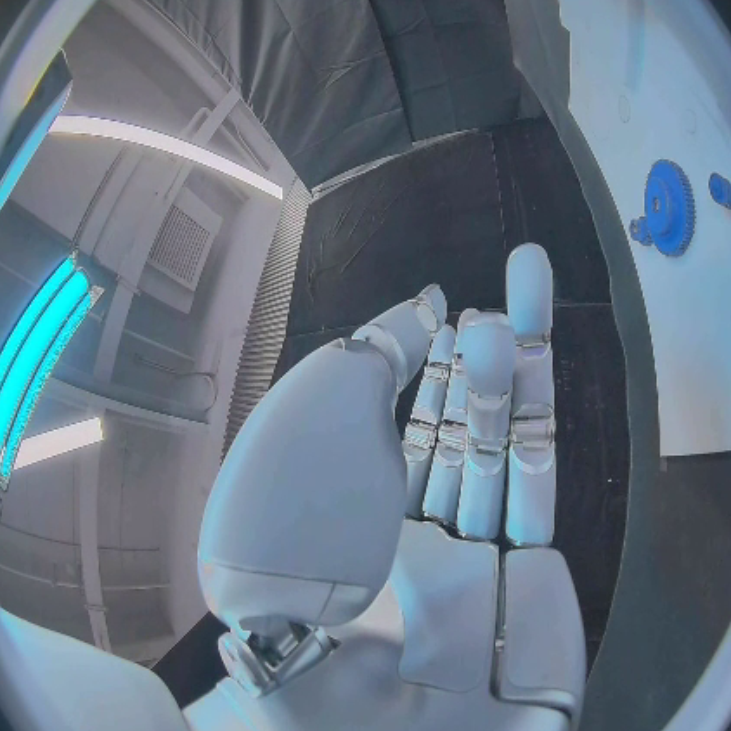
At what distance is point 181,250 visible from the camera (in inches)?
57.95

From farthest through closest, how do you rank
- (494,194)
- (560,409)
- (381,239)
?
(381,239), (494,194), (560,409)

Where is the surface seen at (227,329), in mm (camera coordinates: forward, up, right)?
(1560, 216, -1008)

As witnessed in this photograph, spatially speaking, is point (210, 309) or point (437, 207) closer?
point (437, 207)

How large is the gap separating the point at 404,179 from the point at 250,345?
1.162 m

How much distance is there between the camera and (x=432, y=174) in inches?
37.62

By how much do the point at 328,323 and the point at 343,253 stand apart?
0.299 meters

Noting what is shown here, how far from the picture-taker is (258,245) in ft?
5.462

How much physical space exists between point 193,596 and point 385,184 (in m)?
2.479

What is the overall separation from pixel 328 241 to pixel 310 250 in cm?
12.5

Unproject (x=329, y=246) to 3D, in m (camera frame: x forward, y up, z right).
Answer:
(1.186, 0.503, -0.189)

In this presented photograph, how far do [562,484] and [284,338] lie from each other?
1.276 meters

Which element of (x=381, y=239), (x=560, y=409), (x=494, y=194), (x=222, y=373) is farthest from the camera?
(x=222, y=373)

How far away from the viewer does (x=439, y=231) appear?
0.868m

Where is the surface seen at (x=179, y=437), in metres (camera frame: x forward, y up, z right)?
(1.380, -0.399, -1.360)

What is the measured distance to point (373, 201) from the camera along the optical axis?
1.106 m

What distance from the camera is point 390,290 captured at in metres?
0.923

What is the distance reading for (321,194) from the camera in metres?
1.385

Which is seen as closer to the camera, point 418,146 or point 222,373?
point 418,146

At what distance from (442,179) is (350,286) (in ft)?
1.915

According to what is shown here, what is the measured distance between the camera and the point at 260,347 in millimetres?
1308

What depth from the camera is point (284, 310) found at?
1.261 meters

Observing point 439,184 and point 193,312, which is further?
point 193,312
